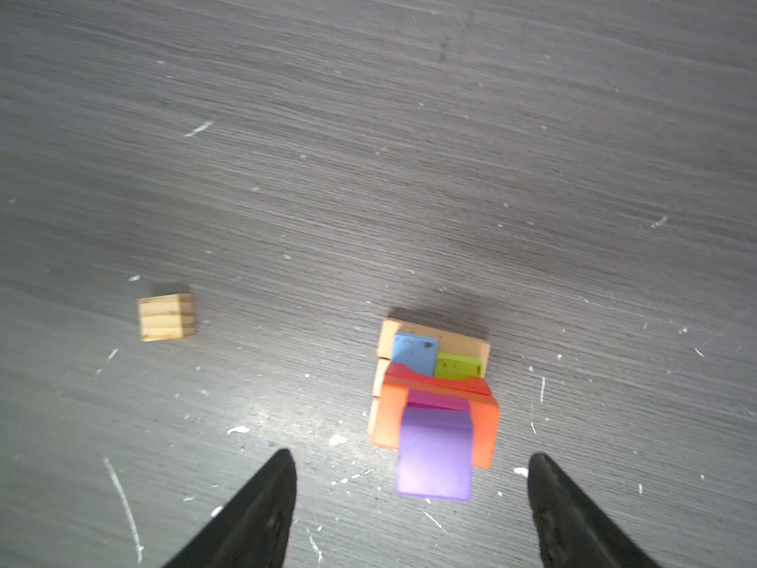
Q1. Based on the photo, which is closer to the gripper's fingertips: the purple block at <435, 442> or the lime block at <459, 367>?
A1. purple block

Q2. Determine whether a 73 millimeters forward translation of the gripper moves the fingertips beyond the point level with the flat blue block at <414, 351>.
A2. no

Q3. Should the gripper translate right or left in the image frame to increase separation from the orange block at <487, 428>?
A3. left

